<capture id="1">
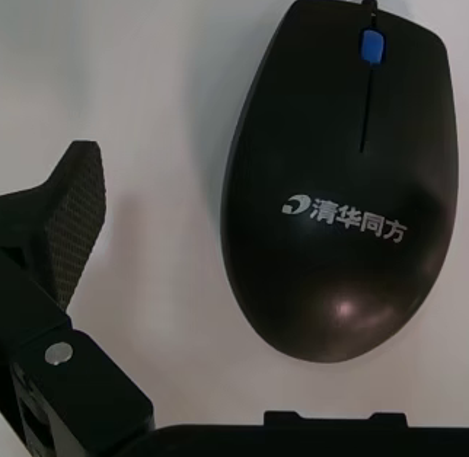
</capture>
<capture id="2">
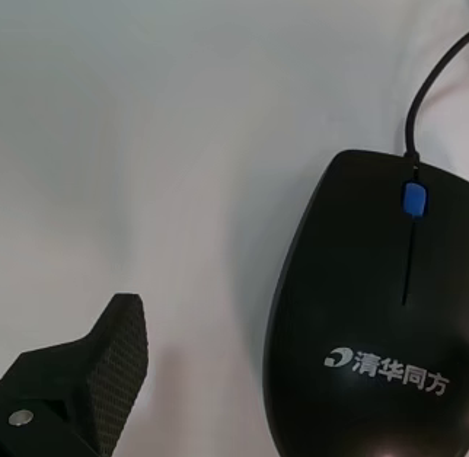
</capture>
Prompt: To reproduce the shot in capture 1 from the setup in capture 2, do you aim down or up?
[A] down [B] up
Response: [A] down

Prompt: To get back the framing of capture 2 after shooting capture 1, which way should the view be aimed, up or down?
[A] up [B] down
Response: [A] up

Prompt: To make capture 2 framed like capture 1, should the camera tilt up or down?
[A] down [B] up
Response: [A] down

